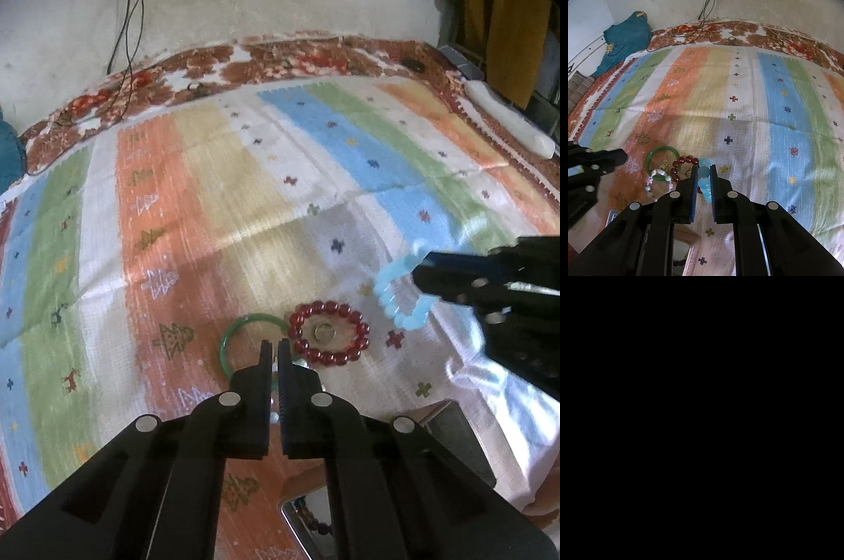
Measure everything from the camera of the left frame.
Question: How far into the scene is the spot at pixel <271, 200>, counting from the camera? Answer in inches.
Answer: 12 inches

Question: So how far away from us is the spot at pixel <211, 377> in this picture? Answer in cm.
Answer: 22 centimetres

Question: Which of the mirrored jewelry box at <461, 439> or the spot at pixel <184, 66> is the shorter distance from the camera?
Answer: the mirrored jewelry box at <461, 439>

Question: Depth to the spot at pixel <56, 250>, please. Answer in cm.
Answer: 28 centimetres

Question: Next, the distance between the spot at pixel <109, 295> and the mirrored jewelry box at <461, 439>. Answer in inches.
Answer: 14 inches

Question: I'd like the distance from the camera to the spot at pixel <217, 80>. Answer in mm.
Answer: 521 millimetres

